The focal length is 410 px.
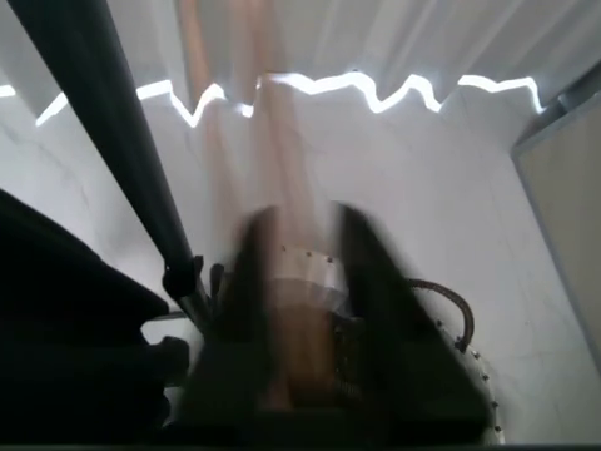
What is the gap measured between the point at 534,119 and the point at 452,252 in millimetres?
607

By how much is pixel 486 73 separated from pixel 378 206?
1.996ft

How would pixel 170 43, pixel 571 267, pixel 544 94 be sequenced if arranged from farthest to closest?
pixel 544 94 → pixel 571 267 → pixel 170 43

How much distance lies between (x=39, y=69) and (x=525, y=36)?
137.8cm

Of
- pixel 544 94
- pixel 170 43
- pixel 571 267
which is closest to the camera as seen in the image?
pixel 170 43

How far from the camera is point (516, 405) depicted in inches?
42.63

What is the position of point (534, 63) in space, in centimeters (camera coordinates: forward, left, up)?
(136.7, -75.9, 53.0)

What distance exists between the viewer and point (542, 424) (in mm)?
1076

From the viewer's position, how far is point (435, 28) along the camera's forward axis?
3.739 feet

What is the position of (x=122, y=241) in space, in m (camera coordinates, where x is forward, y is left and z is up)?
(1.047, 0.474, -0.041)

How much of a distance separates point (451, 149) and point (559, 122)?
0.296m

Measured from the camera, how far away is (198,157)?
1.170 meters

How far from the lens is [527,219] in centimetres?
128.7

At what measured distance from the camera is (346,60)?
125.7 centimetres

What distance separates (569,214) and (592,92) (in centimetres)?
37.5

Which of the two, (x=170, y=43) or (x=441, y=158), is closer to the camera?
(x=170, y=43)

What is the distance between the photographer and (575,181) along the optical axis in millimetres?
1186

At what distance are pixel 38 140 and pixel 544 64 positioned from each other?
62.57 inches

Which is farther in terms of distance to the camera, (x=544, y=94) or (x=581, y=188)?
(x=544, y=94)

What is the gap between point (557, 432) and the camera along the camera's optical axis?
1075mm

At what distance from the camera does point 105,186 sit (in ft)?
3.560

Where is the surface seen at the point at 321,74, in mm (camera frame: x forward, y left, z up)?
(1297, -64, 481)

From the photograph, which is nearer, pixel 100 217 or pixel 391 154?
pixel 100 217
